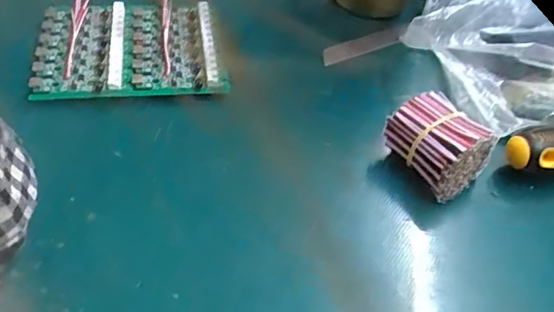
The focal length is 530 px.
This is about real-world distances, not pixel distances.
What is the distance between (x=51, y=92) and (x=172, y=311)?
0.167 meters

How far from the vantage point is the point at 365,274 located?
269mm

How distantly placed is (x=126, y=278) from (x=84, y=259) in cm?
2.4

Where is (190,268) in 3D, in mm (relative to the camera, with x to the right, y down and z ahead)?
(-44, 57, 266)

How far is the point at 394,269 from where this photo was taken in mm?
270

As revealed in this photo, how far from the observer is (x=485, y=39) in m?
0.372

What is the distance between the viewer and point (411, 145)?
301 mm

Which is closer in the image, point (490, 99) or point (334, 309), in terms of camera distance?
point (334, 309)

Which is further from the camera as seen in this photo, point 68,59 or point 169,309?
point 68,59

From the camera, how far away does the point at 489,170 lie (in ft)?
1.113

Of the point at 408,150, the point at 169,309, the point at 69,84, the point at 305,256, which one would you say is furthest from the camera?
the point at 69,84

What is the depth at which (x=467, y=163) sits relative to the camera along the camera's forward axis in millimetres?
287

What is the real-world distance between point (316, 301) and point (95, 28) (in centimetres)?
25.4

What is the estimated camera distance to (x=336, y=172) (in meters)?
0.321

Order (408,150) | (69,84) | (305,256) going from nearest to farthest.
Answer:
(305,256)
(408,150)
(69,84)

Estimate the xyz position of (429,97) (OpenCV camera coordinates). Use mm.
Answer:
(89, -34, 308)

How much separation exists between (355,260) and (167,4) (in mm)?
224

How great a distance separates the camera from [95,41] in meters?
0.367

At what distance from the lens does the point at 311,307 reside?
0.254 metres

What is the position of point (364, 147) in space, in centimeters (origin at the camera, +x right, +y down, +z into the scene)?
(5.5, -0.5, 33.5)

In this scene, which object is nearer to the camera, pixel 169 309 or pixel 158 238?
pixel 169 309

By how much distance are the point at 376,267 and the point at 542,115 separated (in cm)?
14.2

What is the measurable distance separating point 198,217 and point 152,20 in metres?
0.173
